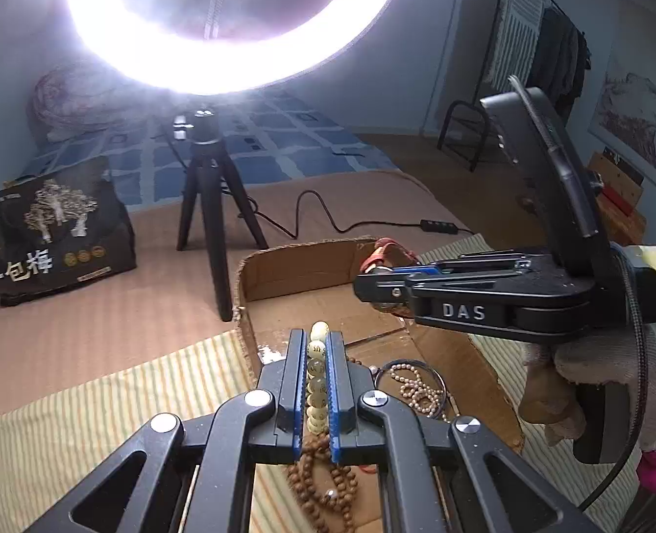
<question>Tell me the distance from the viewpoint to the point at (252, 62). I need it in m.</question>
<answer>0.181 metres</answer>
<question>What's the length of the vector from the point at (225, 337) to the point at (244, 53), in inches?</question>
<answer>9.6 inches</answer>
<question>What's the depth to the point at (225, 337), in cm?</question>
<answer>26.9 centimetres</answer>
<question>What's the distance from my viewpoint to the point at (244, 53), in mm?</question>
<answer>174 millimetres</answer>
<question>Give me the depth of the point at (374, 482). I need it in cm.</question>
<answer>18.8 centimetres</answer>
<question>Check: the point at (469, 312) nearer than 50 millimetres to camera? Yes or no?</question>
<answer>no</answer>
